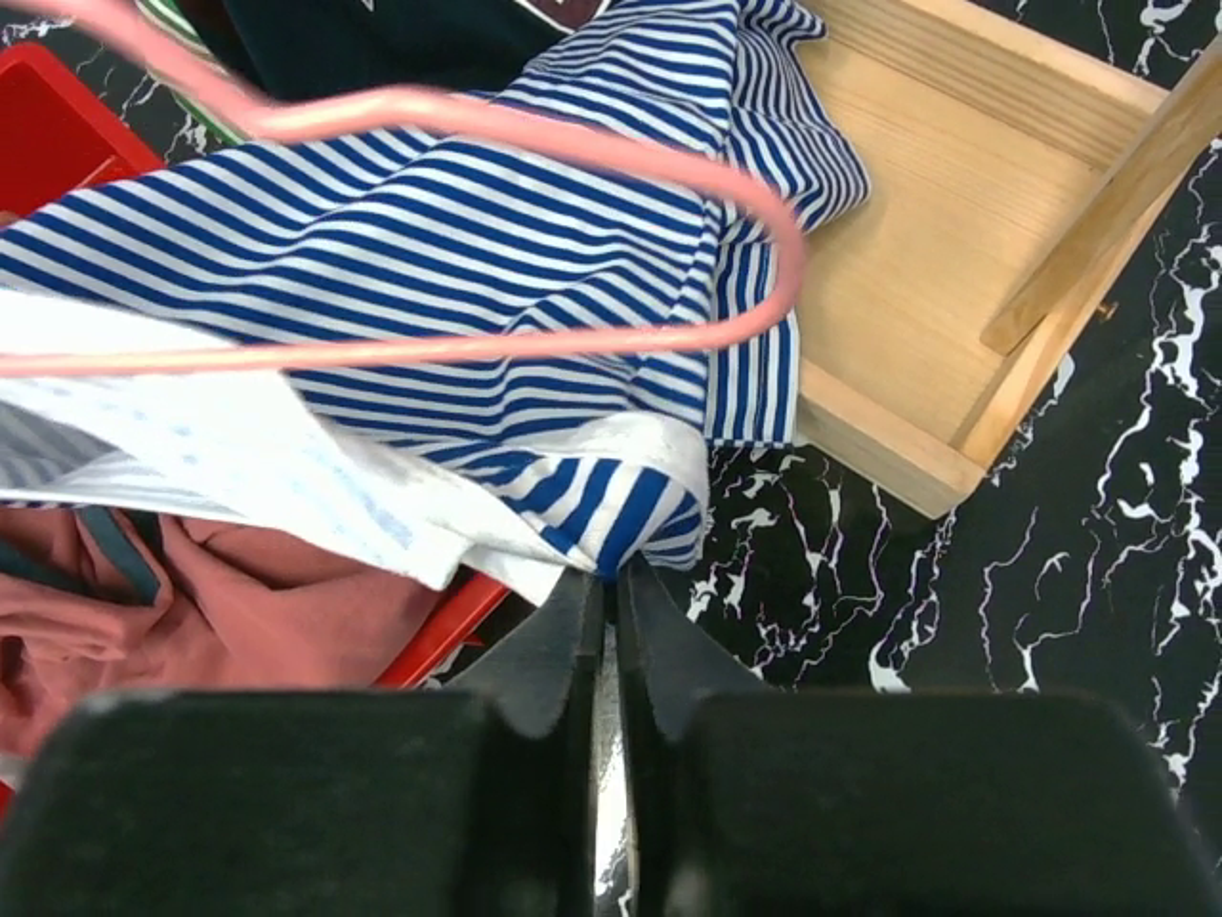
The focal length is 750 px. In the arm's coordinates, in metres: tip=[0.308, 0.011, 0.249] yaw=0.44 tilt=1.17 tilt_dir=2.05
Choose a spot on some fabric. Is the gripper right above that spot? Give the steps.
Fabric: pixel (235, 606)
Where the gripper would land: (660, 645)
Gap right in the image ≈ -0.154 m
Gap up in the image ≈ 0.008 m
Image right, in the arm's axes = (cos(yaw), sin(yaw)) = (cos(0.44), sin(0.44)) = (0.905, 0.426)
Image up, in the arm's axes = (-sin(yaw), cos(yaw)) = (-0.426, 0.905)
Move = gap right · image right + gap up · image up = -0.154 · (0.905, 0.426) + 0.008 · (-0.426, 0.905) = (-0.143, -0.058) m
Target = tip + move = (0.308, 0.011) + (-0.143, -0.058) = (0.165, -0.047) m
Distance to move = √((-0.143)² + (-0.058)²) = 0.154 m
Lined up (within 0.02 m)? 0.154 ≥ 0.02, so no
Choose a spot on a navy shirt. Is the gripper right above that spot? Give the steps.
Navy shirt: pixel (302, 48)
Where the gripper would land: (660, 645)
Gap right in the image ≈ -0.132 m
Gap up in the image ≈ 0.225 m
Image right, in the arm's axes = (cos(yaw), sin(yaw)) = (cos(0.44), sin(0.44)) = (0.905, 0.426)
Image up, in the arm's axes = (-sin(yaw), cos(yaw)) = (-0.426, 0.905)
Move = gap right · image right + gap up · image up = -0.132 · (0.905, 0.426) + 0.225 · (-0.426, 0.905) = (-0.215, 0.147) m
Target = tip + move = (0.308, 0.011) + (-0.215, 0.147) = (0.093, 0.158) m
Distance to move = √((-0.215)² + 0.147²) = 0.260 m
Lined up (within 0.02 m)? 0.260 ≥ 0.02, so no
